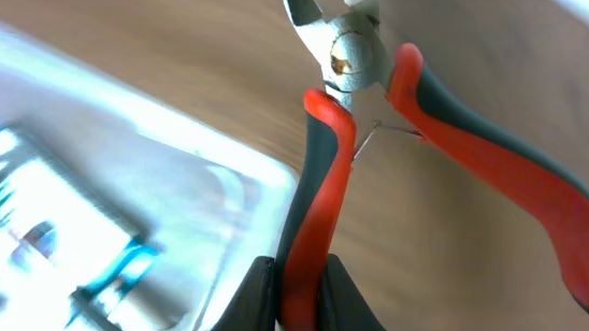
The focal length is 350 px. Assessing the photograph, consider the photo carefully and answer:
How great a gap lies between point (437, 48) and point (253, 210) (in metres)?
0.220

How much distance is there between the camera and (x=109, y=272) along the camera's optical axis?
24.7cm

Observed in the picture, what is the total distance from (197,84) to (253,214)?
11.5 cm

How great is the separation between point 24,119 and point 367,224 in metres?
0.285

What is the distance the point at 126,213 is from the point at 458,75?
0.311 m

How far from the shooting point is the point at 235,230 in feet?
0.941

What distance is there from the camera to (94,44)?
26.6 centimetres

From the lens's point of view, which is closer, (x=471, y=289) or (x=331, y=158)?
(x=331, y=158)

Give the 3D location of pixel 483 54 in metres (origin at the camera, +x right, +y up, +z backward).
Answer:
(0.176, 0.104, -0.323)

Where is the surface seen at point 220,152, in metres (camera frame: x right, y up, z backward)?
(-0.060, 0.011, -0.284)

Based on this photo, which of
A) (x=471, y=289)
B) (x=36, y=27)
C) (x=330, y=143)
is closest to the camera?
(x=330, y=143)

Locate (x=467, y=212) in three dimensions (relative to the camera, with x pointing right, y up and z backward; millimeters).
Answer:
(158, -43, -322)

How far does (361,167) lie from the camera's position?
30.5 cm

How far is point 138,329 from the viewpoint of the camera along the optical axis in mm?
267

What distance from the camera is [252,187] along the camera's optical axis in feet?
0.946

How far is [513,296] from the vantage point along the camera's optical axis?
0.332m

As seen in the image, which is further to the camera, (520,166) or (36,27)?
(36,27)

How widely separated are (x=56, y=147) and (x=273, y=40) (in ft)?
0.625

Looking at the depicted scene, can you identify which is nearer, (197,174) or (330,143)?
(330,143)

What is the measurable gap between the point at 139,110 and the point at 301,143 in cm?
13.3

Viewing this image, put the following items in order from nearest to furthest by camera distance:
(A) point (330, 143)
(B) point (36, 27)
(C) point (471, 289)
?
1. (A) point (330, 143)
2. (B) point (36, 27)
3. (C) point (471, 289)

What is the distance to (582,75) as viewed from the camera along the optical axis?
34.2 centimetres

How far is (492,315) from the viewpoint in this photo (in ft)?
1.076
